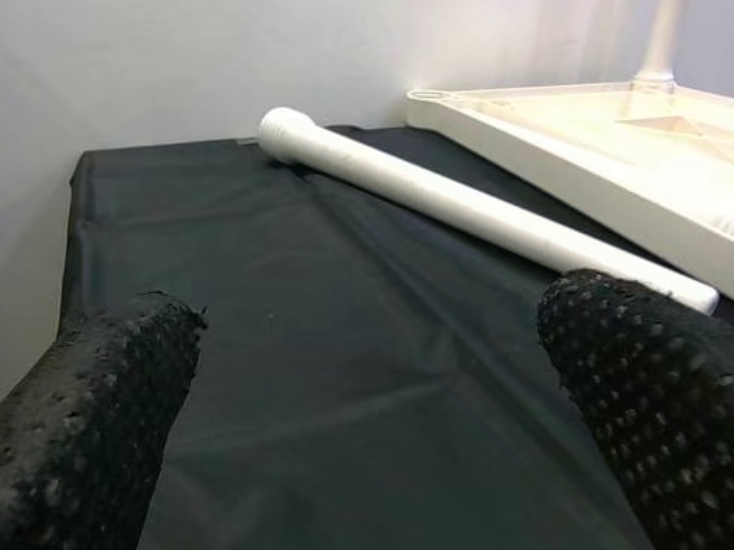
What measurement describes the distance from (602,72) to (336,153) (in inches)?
19.93

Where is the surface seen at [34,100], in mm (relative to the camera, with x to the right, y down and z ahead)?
(-299, -157, 517)

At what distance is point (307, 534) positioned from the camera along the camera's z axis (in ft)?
0.638

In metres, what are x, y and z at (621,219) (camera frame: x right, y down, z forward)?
(0.180, -0.040, 0.431)

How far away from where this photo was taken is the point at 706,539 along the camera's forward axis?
6.8 cm

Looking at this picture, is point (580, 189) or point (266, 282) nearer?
point (266, 282)

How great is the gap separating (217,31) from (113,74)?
107mm

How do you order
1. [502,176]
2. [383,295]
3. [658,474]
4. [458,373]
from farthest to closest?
[502,176]
[383,295]
[458,373]
[658,474]

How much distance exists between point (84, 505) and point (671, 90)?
33.11 inches

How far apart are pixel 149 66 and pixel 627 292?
558 mm

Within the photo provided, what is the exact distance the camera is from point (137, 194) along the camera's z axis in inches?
18.10

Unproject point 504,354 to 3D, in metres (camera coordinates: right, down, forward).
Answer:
(0.064, 0.037, 0.286)

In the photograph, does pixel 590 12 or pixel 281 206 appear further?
pixel 590 12

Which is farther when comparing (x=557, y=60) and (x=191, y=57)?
(x=557, y=60)

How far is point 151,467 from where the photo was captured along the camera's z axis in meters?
0.077

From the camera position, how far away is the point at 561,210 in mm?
469

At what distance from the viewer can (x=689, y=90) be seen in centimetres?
75.5

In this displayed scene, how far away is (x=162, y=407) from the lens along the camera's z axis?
8.1cm

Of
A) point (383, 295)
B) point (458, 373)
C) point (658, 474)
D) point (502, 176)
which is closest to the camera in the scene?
point (658, 474)

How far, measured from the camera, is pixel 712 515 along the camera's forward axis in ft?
0.221

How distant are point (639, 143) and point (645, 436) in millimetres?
566

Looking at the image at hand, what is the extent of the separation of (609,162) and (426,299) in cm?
23.5

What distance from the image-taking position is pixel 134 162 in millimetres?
534
